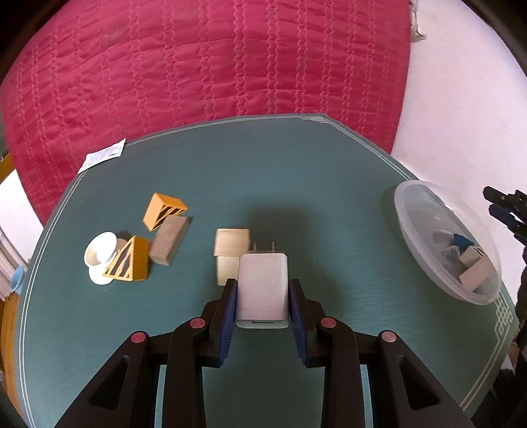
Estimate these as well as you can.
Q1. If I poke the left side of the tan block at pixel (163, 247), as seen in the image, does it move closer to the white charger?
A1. yes

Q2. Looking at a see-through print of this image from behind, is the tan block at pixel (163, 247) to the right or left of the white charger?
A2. right

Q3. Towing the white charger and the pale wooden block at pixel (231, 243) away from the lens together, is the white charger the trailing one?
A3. yes

